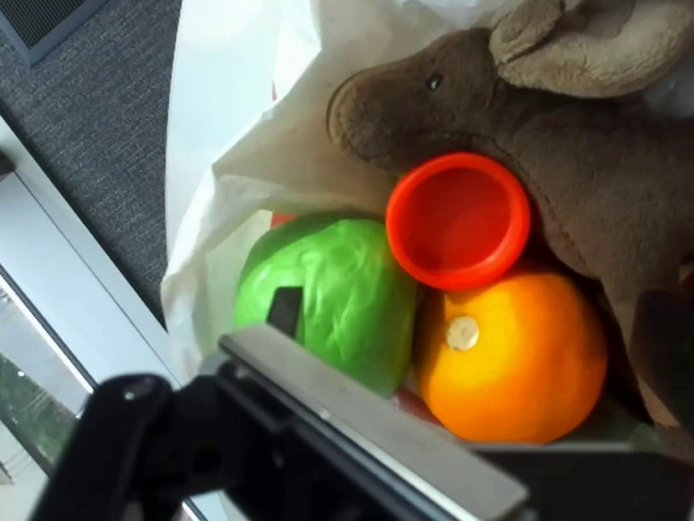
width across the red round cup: 5.0 cm
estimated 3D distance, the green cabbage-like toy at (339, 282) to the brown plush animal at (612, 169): 10.0 cm
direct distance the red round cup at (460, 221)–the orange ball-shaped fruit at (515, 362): 5.4 cm
